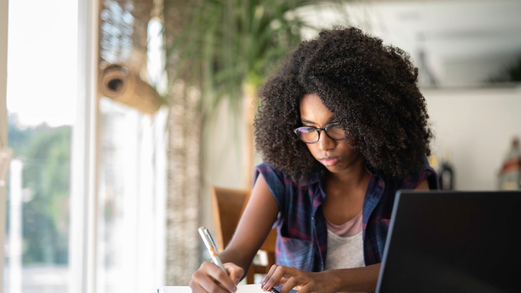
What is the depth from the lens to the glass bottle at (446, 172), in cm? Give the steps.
Edge pixels: (446, 150), (446, 190)
Real size across the view ≈ 24.9 cm
Size in the image = 190 − 150 = 40 px
Focal length ≈ 480 px
Depth = focal length × real size / size in the image = 480 × 24.9 / 40 = 298.8 cm
